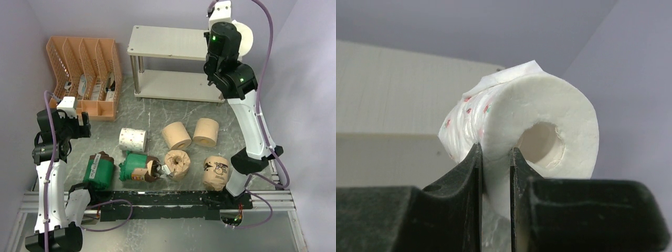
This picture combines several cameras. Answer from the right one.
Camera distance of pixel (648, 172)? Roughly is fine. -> 0.42 metres
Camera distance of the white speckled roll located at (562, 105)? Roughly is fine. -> 0.15 metres
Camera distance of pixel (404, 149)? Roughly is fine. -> 0.59 metres
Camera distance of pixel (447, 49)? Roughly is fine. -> 0.49 metres
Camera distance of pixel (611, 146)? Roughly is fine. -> 0.50 metres
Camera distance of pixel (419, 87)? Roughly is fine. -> 0.37 metres
